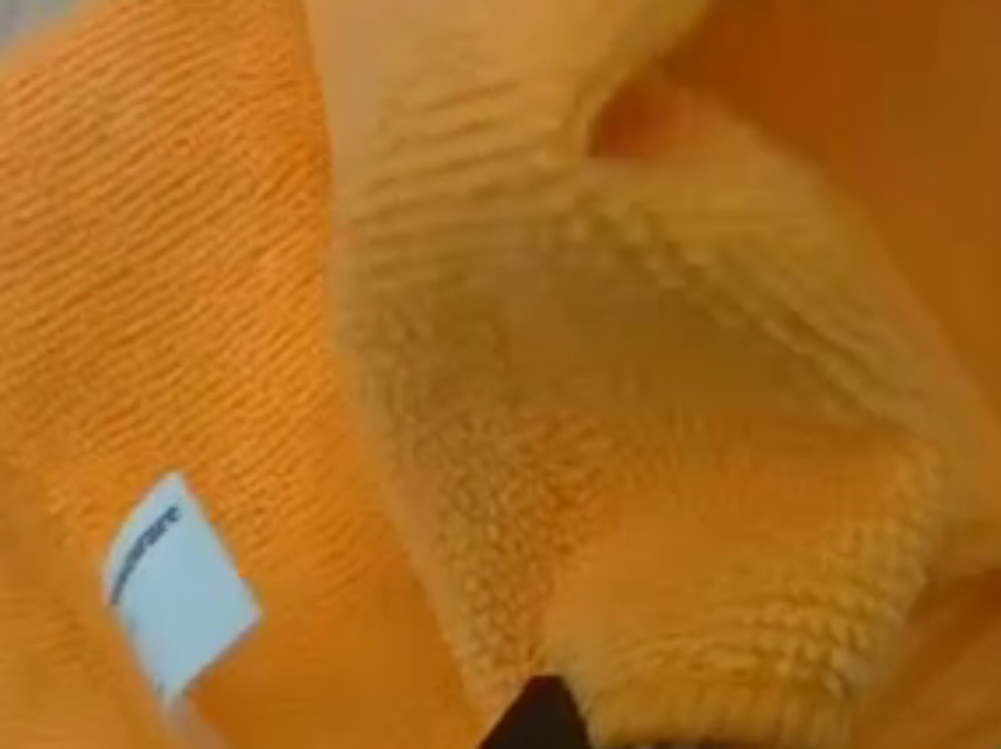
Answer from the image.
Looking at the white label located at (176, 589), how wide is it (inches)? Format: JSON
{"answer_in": 0.6}
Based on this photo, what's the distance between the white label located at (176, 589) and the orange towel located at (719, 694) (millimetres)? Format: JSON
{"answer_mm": 72}
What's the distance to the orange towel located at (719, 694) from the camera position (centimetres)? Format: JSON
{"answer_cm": 8.7}
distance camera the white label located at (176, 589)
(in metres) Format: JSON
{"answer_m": 0.134}
